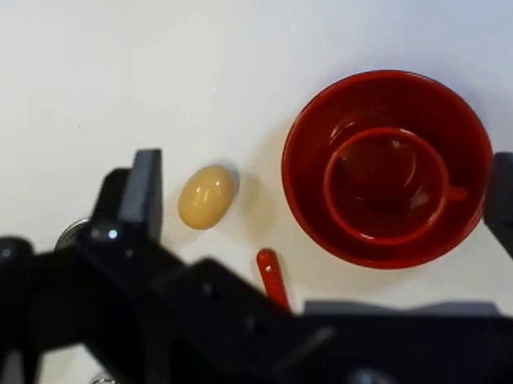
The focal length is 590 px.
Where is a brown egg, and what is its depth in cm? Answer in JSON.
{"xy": [207, 193], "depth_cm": 51.8}
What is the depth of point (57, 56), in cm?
56.7
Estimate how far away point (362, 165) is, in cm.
50.2
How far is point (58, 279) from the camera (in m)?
0.112
